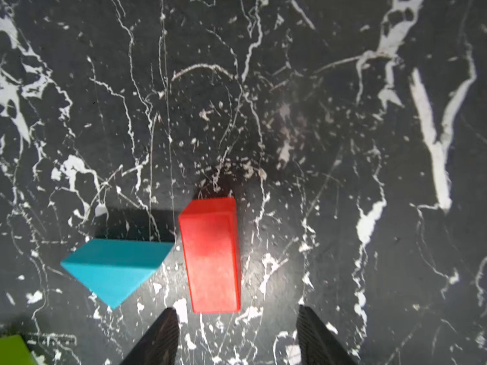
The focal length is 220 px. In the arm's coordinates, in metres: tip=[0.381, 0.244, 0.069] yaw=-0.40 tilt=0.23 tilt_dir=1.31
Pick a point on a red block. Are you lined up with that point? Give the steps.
Red block: pixel (212, 256)
Going straight down, the gripper lands at: (251, 254)
Error right in the image ≈ -0.022 m
Error up in the image ≈ 0.014 m
Image right, in the arm's axes = (cos(yaw), sin(yaw)) = (cos(-0.40), sin(-0.40)) = (0.921, -0.389)
Image up, in the arm's axes = (-sin(yaw), cos(yaw)) = (0.389, 0.921)
Move = error right × image right + error up × image up = -0.022 × (0.921, -0.389) + 0.014 × (0.389, 0.921) = (-0.015, 0.021) m
New position = tip + move = (0.381, 0.244) + (-0.015, 0.021) = (0.366, 0.265) m
Length of the move = √((-0.015)² + 0.021²) = 0.026 m
Lined up (within 0.02 m)? 0.026 ≥ 0.02, so no
